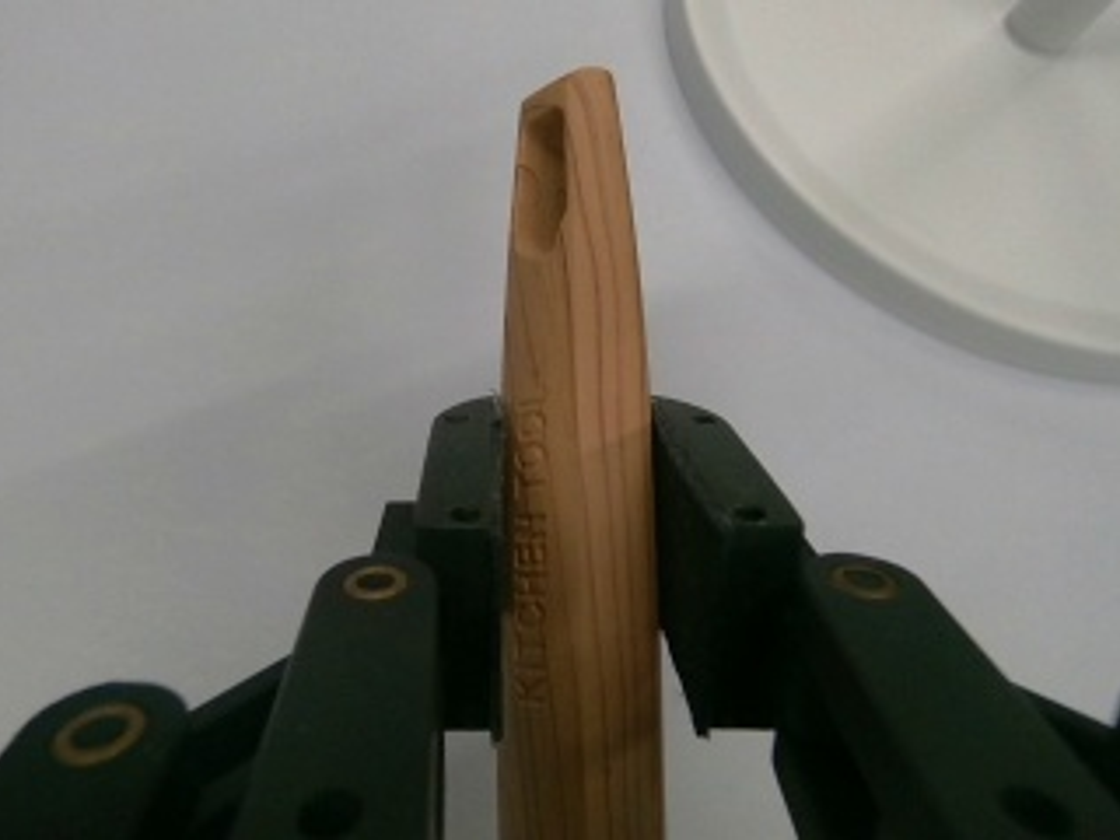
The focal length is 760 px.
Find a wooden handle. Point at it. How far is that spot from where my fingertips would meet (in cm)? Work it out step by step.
Where the fingertips would meet: pixel (558, 470), depth ≈ 11.4 cm
Wooden handle: pixel (579, 747), depth ≈ 8.7 cm
Forward = object depth − fingertip depth = 8.7 − 11.4 = -2.7 cm
Right of the fingertips ≈ 0.0 cm
Down from the fingertips ≈ 3.0 cm
Total distance = √(forward² + right² + down²) = √((-2.7)² + 0.0² + 3.0²) = 4.0 cm
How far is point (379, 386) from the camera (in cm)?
16.4
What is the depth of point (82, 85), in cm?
18.8
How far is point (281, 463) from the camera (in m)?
0.156
